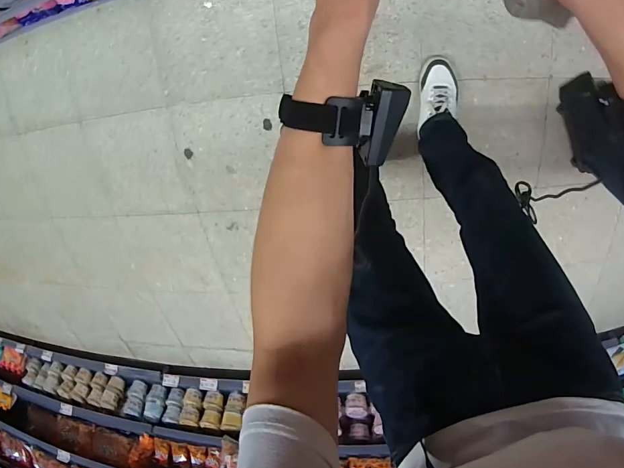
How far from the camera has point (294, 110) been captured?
0.30m

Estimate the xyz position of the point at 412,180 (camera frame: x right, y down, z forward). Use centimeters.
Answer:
(31.4, -16.6, 125.5)

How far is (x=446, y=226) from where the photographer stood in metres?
1.30

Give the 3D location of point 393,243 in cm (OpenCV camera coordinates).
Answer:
(15.6, 1.8, 78.5)

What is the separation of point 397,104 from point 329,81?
0.07m

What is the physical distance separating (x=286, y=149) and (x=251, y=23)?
2.861 ft

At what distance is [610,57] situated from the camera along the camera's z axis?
0.641ft

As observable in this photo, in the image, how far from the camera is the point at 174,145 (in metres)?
1.27

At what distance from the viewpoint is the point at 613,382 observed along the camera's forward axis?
0.41m

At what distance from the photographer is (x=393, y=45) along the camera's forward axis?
40.57 inches

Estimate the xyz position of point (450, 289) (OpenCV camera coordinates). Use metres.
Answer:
(0.512, 0.219, 1.477)

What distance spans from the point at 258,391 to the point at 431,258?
4.008 feet

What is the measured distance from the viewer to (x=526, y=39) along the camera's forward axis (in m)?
0.91

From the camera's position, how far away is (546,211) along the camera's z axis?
1.31 metres

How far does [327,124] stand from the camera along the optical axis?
0.941 ft

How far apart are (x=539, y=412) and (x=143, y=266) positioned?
1548 mm
